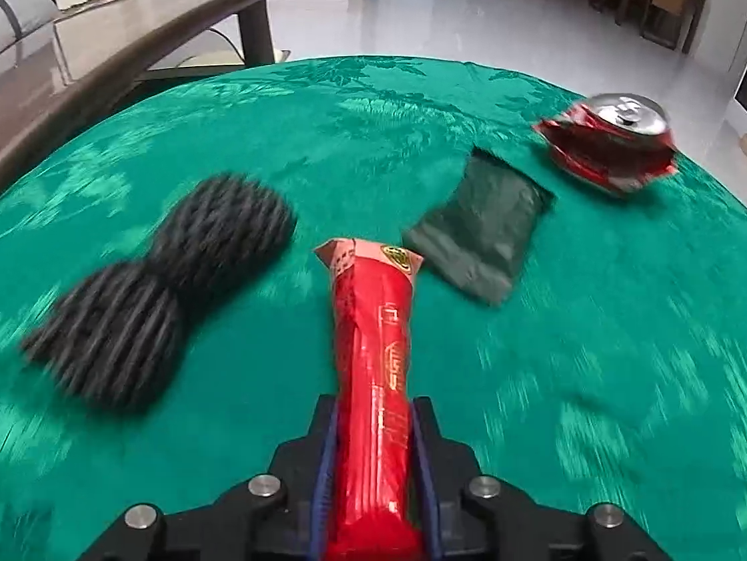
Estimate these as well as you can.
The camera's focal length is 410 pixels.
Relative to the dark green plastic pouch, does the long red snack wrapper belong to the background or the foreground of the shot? The foreground.
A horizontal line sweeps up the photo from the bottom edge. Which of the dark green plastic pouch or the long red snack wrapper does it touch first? The long red snack wrapper.
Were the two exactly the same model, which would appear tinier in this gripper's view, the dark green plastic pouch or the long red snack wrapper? The dark green plastic pouch.
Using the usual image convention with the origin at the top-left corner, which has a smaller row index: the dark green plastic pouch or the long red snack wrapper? The dark green plastic pouch.
